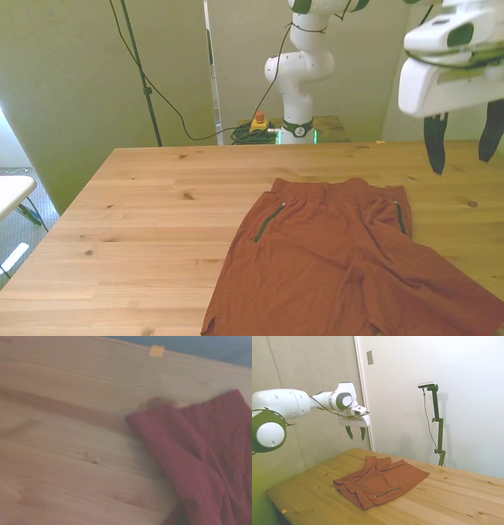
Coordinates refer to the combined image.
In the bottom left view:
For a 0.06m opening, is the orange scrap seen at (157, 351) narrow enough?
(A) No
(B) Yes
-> (B)
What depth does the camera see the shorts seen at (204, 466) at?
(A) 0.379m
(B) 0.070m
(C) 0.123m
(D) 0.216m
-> (A)
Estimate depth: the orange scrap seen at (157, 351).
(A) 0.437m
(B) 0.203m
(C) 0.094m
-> (A)
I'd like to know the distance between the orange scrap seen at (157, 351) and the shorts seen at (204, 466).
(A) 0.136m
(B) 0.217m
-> (B)
